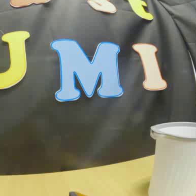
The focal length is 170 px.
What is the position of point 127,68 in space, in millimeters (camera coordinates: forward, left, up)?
(855, -170, 179)

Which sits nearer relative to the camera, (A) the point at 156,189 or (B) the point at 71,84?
(A) the point at 156,189

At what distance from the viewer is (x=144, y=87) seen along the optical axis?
89.1 cm

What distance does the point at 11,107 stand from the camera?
60.3 centimetres

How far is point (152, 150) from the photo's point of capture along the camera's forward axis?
2.974ft

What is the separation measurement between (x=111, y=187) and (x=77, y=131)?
0.32 m

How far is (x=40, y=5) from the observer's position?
0.71 m

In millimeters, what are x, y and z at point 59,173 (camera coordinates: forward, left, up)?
(653, 153, -395)

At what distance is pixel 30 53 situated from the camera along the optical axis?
2.191 ft

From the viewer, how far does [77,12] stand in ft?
2.55

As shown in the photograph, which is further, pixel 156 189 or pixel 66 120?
pixel 66 120

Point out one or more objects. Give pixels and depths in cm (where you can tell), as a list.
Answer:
- light wooden counter (28, 195): 42.7 cm
- white ribbed garbage bin (180, 165)

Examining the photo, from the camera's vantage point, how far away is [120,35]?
33.77 inches

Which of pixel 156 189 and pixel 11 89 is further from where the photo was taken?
pixel 11 89

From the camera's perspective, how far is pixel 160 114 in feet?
3.08

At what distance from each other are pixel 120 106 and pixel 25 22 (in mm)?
665

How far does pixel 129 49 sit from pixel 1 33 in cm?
67.0

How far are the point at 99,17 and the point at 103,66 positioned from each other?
0.34m
